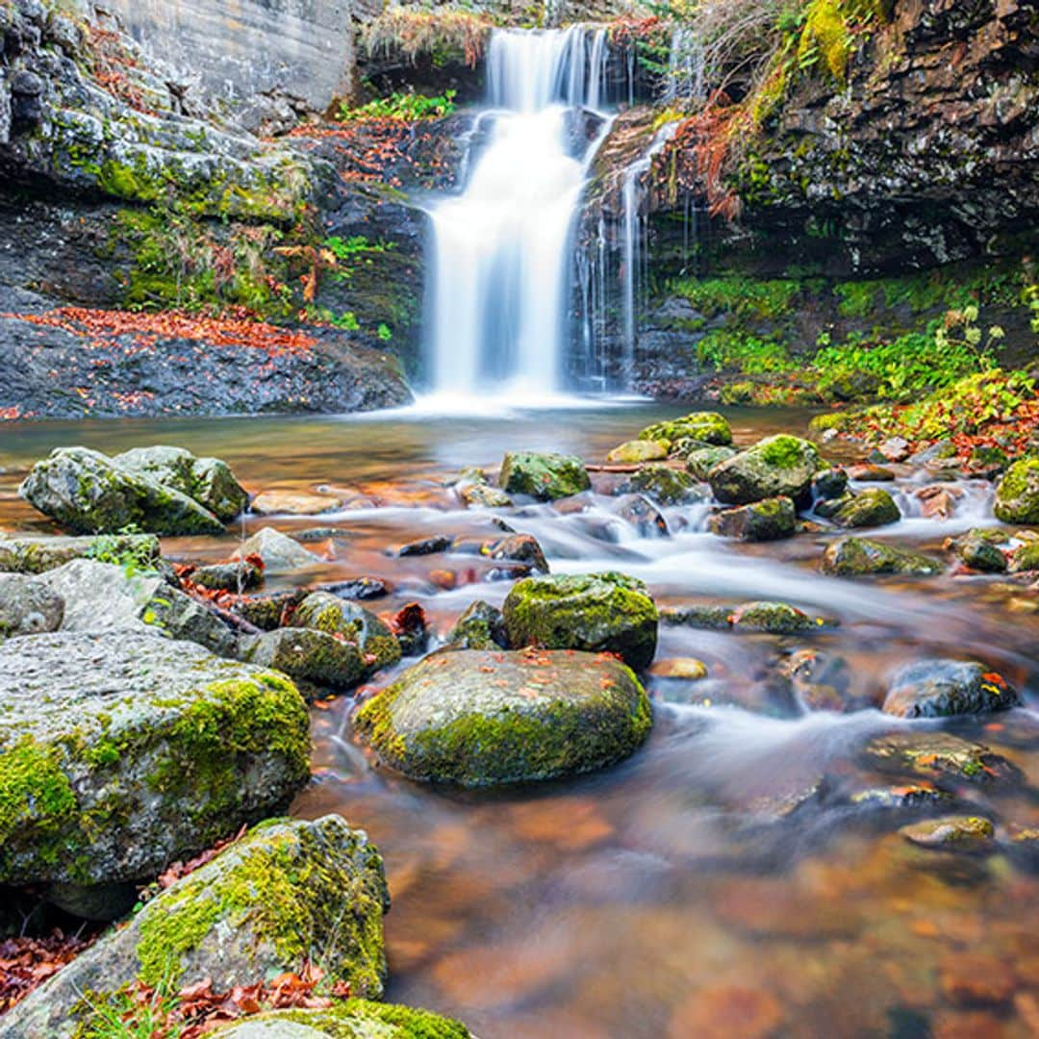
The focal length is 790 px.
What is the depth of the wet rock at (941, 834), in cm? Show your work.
Opposite edges: (899, 834), (995, 829)
True size ≈ 30.6 cm
Size in the image = sqrt((995 - 899)^2 + (834 - 829)^2) = 96 px
Depth = focal length * true size / size in the image = 790 * 30.6 / 96 = 251.8 cm
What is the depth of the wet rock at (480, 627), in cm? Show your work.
Opposite edges: (447, 638), (507, 639)
True size ≈ 29.3 cm
Size in the image = sqrt((507 - 447)^2 + (639 - 638)^2) = 60 px
Depth = focal length * true size / size in the image = 790 * 29.3 / 60 = 385.8 cm
